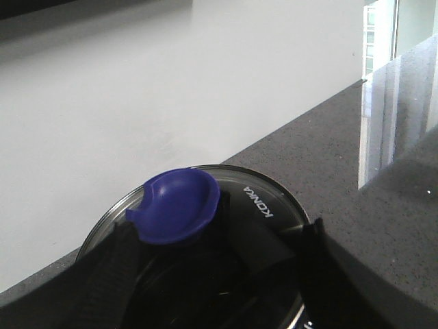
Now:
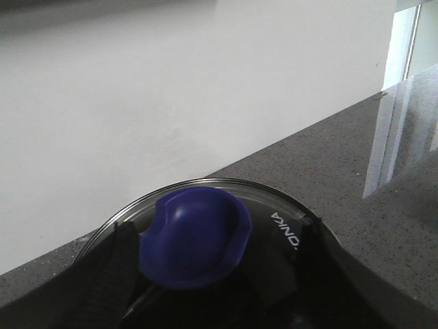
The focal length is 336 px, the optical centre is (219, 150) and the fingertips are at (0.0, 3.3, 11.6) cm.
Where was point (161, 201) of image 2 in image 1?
[148, 183]
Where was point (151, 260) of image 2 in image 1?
[144, 229]
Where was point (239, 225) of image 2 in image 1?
[210, 193]
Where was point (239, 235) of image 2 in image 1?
[211, 200]
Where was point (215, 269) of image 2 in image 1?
[190, 224]
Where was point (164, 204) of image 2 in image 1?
[150, 185]
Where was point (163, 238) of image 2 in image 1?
[151, 211]
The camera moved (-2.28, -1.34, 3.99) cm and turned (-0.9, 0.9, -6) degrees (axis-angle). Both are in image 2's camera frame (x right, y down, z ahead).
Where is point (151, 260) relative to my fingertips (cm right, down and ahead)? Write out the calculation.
Match in image 1: (144, 229)
Lens distortion: small
Corrected for the turn = (144, 229) rotated by (0.9, -0.9, 6) degrees = (131, 215)
Shift in y = 215 - 260 = -45 px
Pixels from centre = 215 - 150 = 65 px
Depth = (focal length * move down - pixels from centre * move ahead) / shift = (336 * (-1.34) - 65 * 3.99) / (-45) = (-450.24 - 259.35) / (-45) = -709.59 / (-45) = 15.8 cm
Right of the camera = (x - centre x) * depth / focal length = (151 - 219) * 15.8 / 336 = -3.2 cm
Down from the camera = (y - centre y) * depth / focal length = (260 - 150) * 15.8 / 336 = 5.2 cm
Offset = (right, down, depth) - fingertips = (-3.2, 5.2, 15.8) - (0.0, 3.3, 11.6) = (-3.2, 1.9, 4.2) cm
Would the fingertips close on that exact spot? no
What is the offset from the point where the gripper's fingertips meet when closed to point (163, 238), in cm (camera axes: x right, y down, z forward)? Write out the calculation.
Match in image 1: (151, 211)
Lens distortion: small
Corrected for the turn = (151, 211) rotated by (0.9, -0.9, 6) degrees = (140, 198)
Shift in y = 198 - 238 = -40 px
Pixels from centre = 198 - 150 = 48 px
Depth = (focal length * move down - pixels from centre * move ahead) / shift = (336 * (-1.34) - 48 * 3.99) / (-40) = (-450.24 - 191.52) / (-40) = -641.76 / (-40) = 16.0 cm
Right of the camera = (x - centre x) * depth / focal length = (163 - 219) * 16.0 / 336 = -2.7 cm
Down from the camera = (y - centre y) * depth / focal length = (238 - 150) * 16.0 / 336 = 4.2 cm
Offset = (right, down, depth) - fingertips = (-2.7, 4.2, 16.0) - (0.0, 3.3, 11.6) = (-2.7, 0.9, 4.4) cm
Would the fingertips close on that exact spot? no
